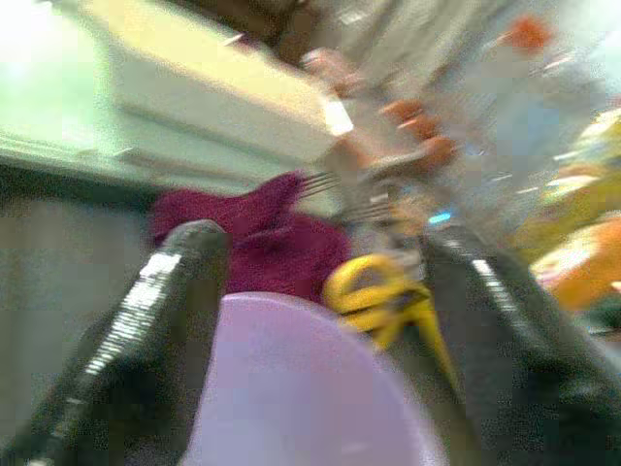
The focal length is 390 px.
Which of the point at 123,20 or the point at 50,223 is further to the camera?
the point at 123,20

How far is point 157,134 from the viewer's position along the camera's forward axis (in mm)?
301

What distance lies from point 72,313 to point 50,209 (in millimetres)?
72

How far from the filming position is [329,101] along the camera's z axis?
38.9cm

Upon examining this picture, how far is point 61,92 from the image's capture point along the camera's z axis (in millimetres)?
284

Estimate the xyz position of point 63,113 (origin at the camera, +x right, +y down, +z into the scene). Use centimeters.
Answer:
(-16.9, -7.8, 26.8)

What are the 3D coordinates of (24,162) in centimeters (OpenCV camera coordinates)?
(-16.2, -3.7, 22.3)

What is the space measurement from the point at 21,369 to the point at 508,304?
0.20 m

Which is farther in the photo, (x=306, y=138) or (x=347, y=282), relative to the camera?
(x=306, y=138)

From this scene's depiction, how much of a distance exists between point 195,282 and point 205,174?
9.23 inches

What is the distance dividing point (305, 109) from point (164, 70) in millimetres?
122

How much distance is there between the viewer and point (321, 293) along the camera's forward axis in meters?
0.25

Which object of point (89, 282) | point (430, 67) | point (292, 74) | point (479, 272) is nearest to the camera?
point (479, 272)

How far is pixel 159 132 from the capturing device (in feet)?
1.00

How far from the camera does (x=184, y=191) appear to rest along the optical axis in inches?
10.43

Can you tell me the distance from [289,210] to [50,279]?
5.60 inches

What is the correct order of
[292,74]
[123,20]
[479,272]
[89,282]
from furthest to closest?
[292,74] → [123,20] → [89,282] → [479,272]

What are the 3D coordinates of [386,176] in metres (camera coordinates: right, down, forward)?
(0.089, -0.059, 0.458)

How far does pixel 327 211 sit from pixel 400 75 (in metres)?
0.66

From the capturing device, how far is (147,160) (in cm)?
27.5

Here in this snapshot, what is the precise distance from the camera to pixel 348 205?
14.62 inches

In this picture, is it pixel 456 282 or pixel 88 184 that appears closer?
pixel 456 282

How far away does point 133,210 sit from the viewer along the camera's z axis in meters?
0.26
